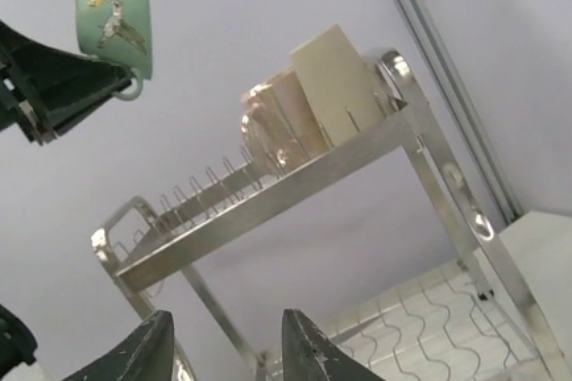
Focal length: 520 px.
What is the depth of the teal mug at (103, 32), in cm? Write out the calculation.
Physical size ≈ 6.3 cm
Edges: (77, 35), (150, 29)
Apparent size = √((150 - 77)² + (35 - 29)²) = 73 px
Distance = focal length × physical size / apparent size = 520 × 6.3 / 73 = 44.9 cm
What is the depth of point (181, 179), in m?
0.875
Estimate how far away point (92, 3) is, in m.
0.415
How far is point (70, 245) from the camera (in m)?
0.864
